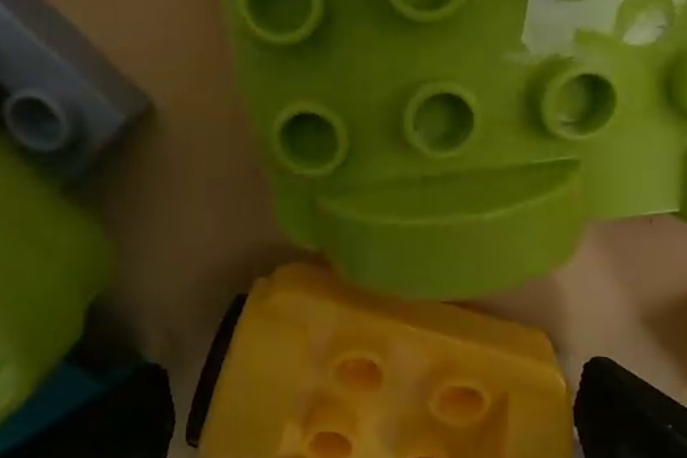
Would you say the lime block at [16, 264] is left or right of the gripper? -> left
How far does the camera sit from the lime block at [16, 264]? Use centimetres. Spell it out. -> six centimetres
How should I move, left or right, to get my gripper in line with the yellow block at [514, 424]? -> right
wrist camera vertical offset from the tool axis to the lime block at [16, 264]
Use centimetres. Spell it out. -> four centimetres up
